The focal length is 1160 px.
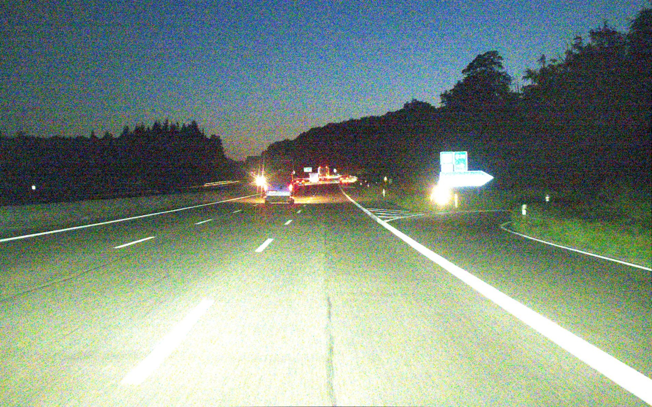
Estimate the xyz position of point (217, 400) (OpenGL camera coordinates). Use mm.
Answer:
(-755, -1413, -8225)

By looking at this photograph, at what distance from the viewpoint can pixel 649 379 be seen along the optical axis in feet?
30.6

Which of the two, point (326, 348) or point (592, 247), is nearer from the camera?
point (326, 348)

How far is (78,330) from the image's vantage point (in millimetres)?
12180

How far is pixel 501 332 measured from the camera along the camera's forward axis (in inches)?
484

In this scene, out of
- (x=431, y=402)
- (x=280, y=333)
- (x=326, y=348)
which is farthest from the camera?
(x=280, y=333)

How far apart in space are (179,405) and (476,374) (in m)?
2.68

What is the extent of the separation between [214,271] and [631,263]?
8740mm

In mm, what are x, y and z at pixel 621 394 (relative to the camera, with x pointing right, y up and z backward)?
(2178, -1425, -8519)

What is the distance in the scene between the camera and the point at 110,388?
28.5 feet

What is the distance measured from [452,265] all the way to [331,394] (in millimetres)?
14347

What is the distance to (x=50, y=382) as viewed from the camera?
29.3 ft

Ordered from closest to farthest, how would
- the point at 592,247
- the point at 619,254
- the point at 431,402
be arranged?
the point at 431,402, the point at 619,254, the point at 592,247

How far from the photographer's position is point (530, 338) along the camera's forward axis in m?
11.8

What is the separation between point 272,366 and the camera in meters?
9.87

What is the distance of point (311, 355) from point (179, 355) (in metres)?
1.18

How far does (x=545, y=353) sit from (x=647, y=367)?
43.2 inches

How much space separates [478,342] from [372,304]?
11.5ft

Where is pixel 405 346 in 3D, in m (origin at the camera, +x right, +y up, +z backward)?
(0.78, -1.39, -11.03)

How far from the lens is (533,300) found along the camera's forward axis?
15.7 meters

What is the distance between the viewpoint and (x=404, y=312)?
14.0 meters

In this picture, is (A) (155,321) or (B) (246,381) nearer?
(B) (246,381)

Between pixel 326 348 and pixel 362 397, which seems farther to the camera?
pixel 326 348
